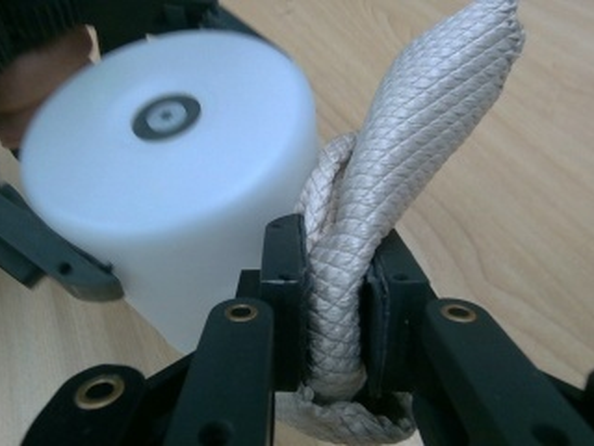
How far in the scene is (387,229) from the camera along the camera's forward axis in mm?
87

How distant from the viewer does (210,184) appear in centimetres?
9.4

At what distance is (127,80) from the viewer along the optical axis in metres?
0.119

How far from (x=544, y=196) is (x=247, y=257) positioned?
202 millimetres

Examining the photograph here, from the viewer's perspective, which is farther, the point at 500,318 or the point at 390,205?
the point at 500,318

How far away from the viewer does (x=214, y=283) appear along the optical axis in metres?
0.091

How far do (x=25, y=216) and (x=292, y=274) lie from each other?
0.216 feet

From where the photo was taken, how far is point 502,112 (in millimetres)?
264

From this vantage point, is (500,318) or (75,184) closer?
(75,184)

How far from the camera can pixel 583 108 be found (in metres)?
0.258

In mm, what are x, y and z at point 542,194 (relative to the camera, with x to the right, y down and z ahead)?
(137, -16, 225)

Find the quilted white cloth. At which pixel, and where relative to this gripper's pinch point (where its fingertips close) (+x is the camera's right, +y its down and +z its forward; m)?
(383,186), offset (0.010, -0.014, -0.029)

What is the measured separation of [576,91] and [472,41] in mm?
251

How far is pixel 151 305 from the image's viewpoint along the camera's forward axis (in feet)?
0.358

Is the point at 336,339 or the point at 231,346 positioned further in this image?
the point at 336,339

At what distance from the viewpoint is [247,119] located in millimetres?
105

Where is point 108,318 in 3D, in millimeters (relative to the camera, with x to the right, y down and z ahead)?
(-98, 50, 209)

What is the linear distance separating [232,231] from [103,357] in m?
0.144
